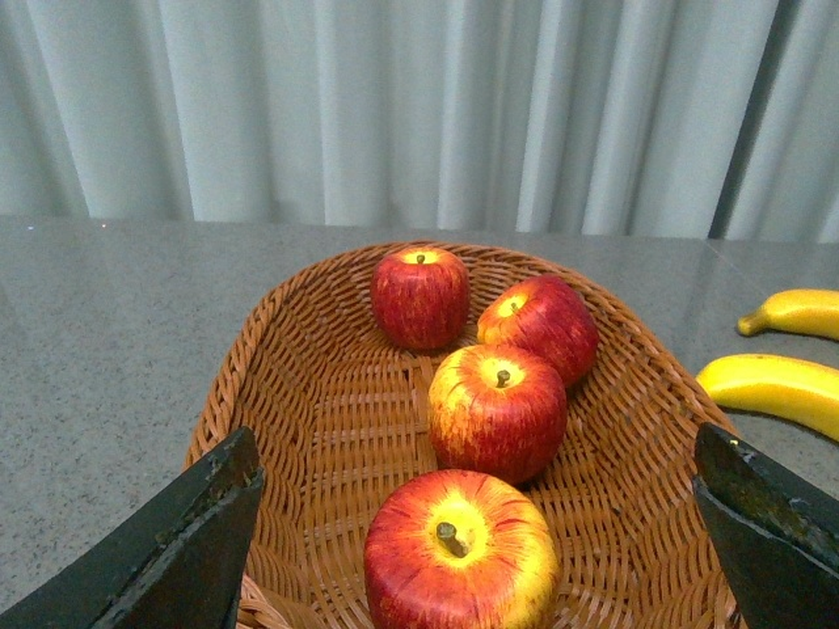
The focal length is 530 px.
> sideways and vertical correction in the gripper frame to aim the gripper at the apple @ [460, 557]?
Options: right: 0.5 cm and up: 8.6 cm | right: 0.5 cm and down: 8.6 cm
right: 0.5 cm and down: 8.6 cm
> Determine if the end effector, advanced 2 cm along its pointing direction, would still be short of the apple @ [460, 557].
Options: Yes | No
Yes
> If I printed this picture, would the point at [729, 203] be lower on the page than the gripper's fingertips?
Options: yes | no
no
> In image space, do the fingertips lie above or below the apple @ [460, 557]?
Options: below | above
above
